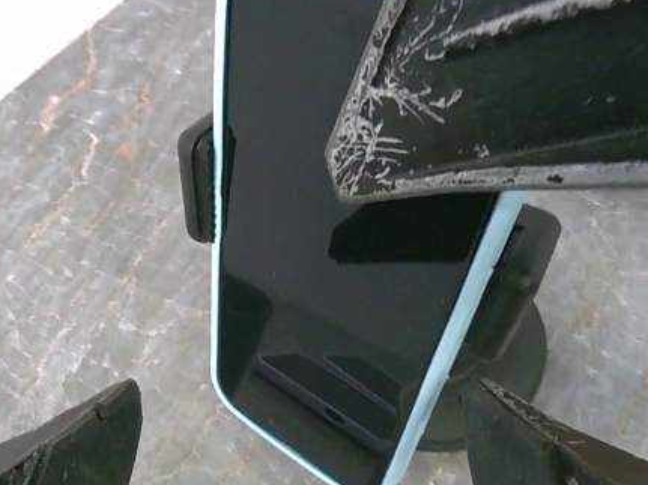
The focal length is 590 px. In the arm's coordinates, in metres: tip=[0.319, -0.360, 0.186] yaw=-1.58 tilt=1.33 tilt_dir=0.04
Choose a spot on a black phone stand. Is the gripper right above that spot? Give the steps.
Black phone stand: at (501, 338)
Spot straight below the gripper: (331, 437)
Error right in the picture ≈ 0.050 m
Error up in the picture ≈ 0.009 m
Picture right, in the arm's axes = (cos(yaw), sin(yaw)) = (cos(-1.58), sin(-1.58)) = (-0.009, -1.000)
Picture up, in the arm's axes = (-sin(yaw), cos(yaw)) = (1.000, -0.009)
Move = error right · picture right + error up · picture up = 0.050 · (-0.009, -1.000) + 0.009 · (1.000, -0.009) = (0.009, -0.050) m
Target = tip + move = (0.319, -0.360) + (0.009, -0.050) = (0.328, -0.410) m
Length of the move = √(0.009² + (-0.050)²) = 0.051 m
Lined up (within 0.02 m)? 0.051 ≥ 0.02, so no
